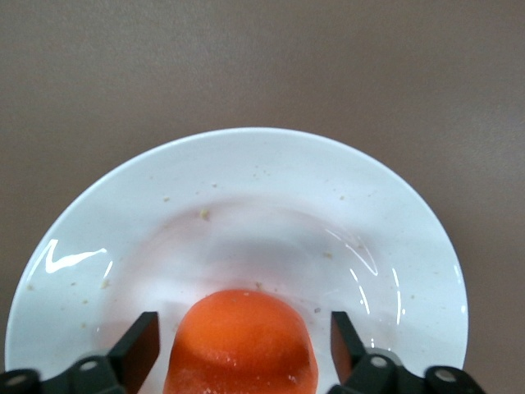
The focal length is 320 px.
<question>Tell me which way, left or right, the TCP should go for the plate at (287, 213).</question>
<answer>That's right.</answer>
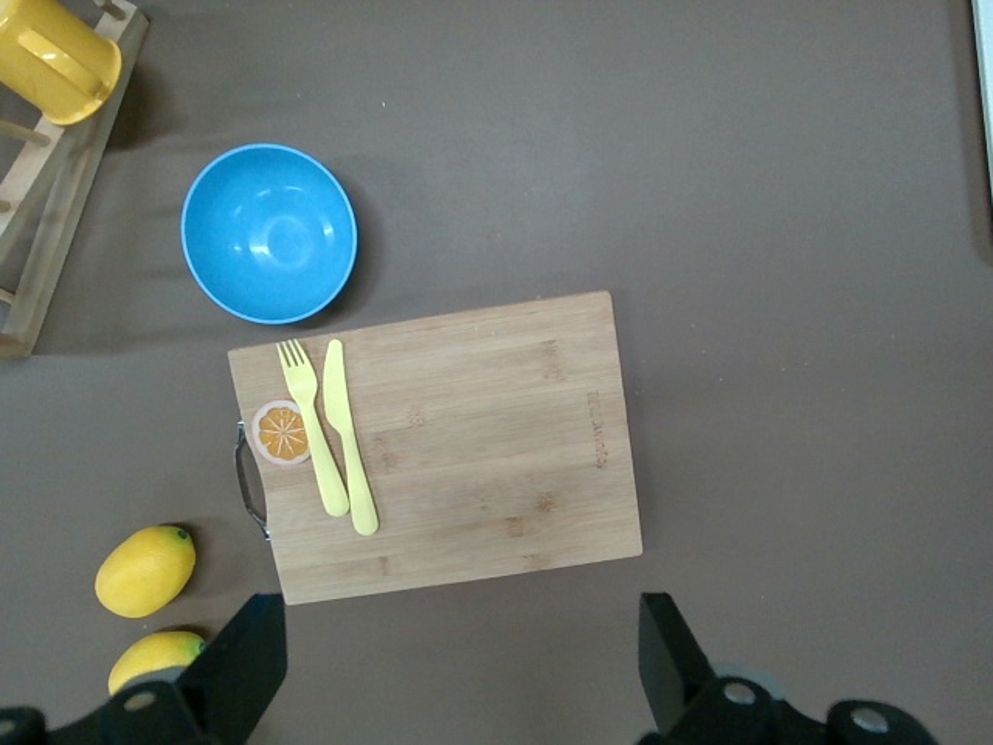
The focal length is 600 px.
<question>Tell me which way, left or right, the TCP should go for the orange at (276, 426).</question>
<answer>That's left.</answer>
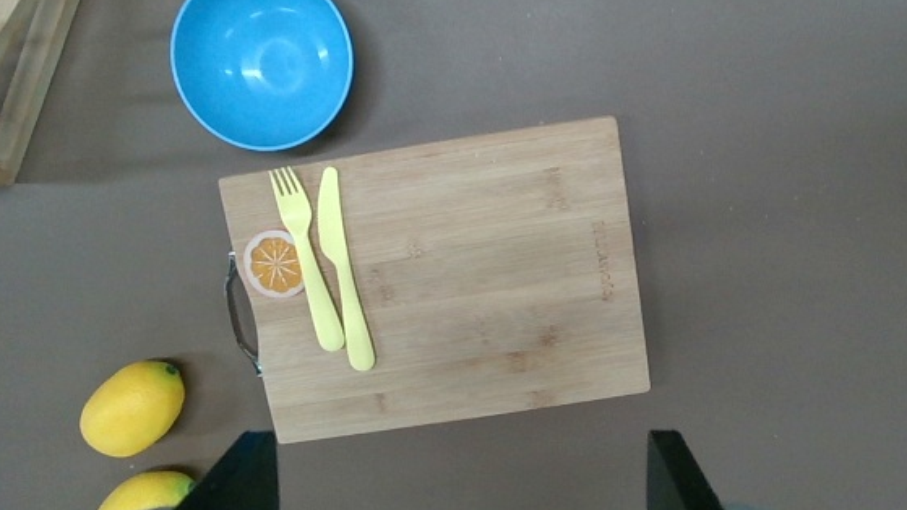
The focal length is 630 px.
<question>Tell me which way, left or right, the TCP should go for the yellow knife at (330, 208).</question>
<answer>That's left.</answer>
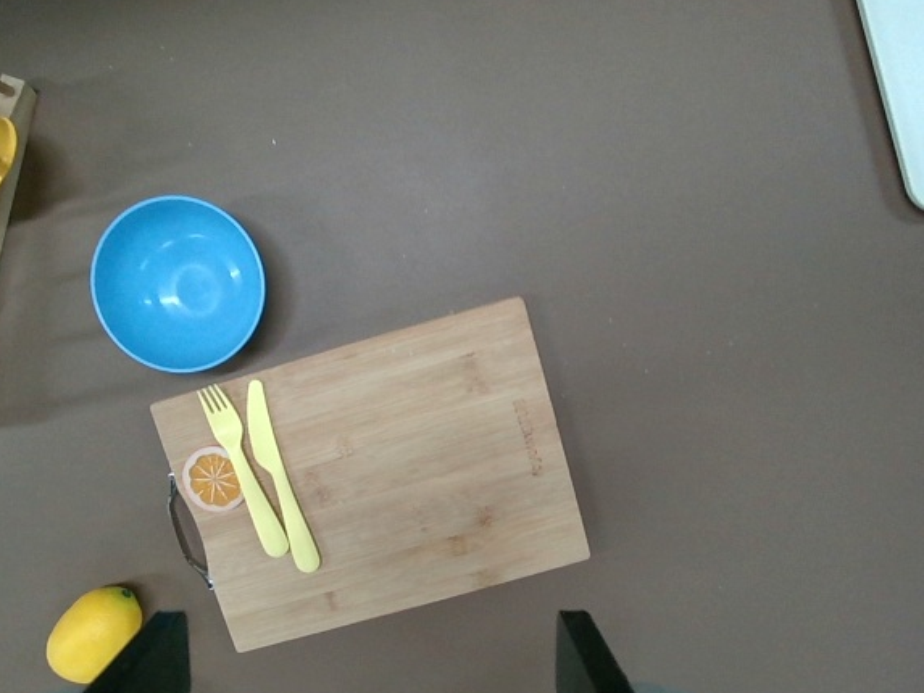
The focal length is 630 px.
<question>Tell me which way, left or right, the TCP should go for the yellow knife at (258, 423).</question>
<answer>That's left.</answer>
